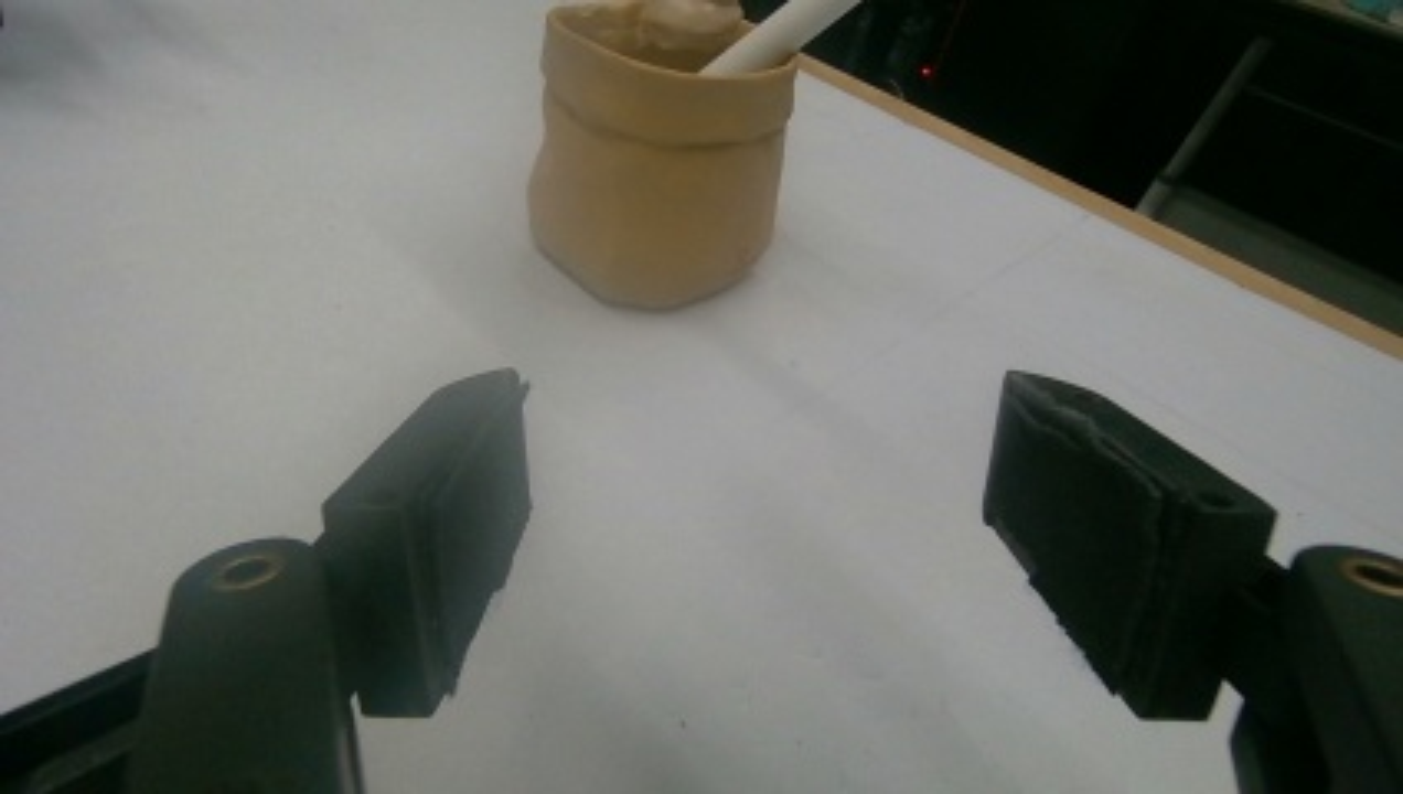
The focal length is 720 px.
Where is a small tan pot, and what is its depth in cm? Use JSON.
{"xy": [660, 160], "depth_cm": 20.2}
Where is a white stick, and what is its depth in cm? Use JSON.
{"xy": [756, 41], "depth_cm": 20.9}
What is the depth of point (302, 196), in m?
0.247
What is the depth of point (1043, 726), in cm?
15.5
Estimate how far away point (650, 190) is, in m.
0.208
